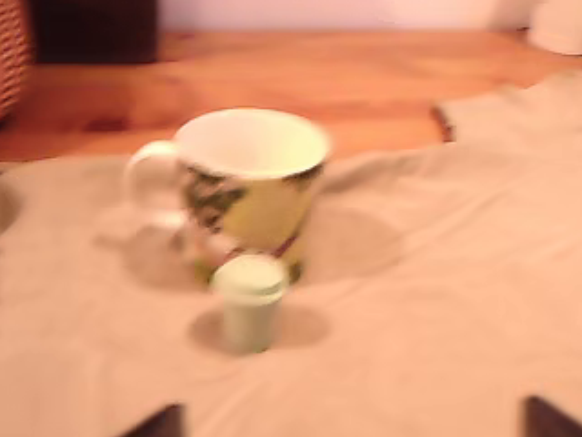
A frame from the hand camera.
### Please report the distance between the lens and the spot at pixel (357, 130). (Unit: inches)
26.1 inches

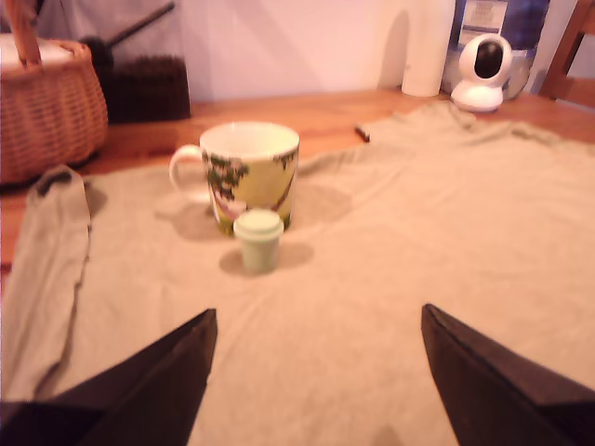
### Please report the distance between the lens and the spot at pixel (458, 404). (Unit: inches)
4.0 inches

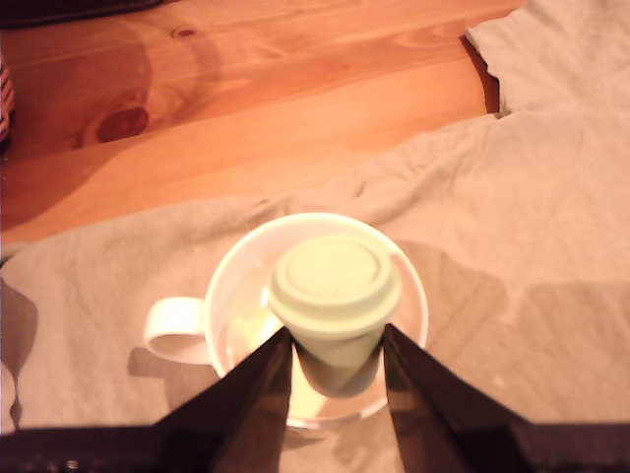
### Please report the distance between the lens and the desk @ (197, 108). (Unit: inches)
12.5 inches

